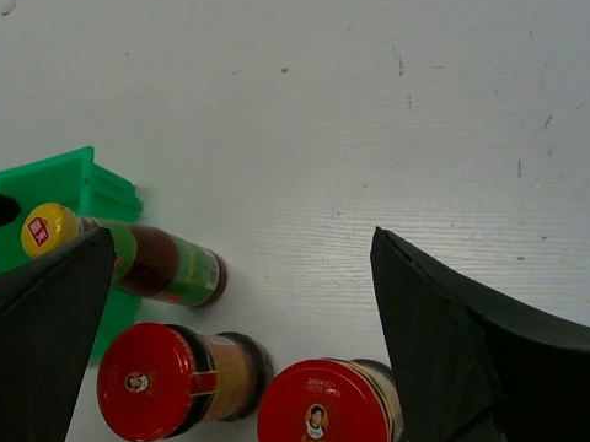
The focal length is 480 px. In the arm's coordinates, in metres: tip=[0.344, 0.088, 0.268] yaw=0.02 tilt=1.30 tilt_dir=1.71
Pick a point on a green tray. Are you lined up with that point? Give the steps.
Green tray: pixel (66, 178)
Where the gripper would land if lowered vertically: (382, 325)
Offset right in the picture ≈ -0.280 m
Offset up in the picture ≈ 0.139 m
Picture right, in the arm's axes = (cos(yaw), sin(yaw)) = (cos(0.02), sin(0.02)) = (1.000, 0.020)
Picture up, in the arm's axes = (-sin(yaw), cos(yaw)) = (-0.020, 1.000)
Move = offset right × picture right + offset up × picture up = -0.280 × (1.000, 0.020) + 0.139 × (-0.020, 1.000) = (-0.283, 0.133) m
Goal = tip + move = (0.344, 0.088) + (-0.283, 0.133) = (0.061, 0.221) m
Distance to move = √((-0.283)² + 0.133²) = 0.313 m
Lined up (within 0.02 m)? 0.313 ≥ 0.02, so no
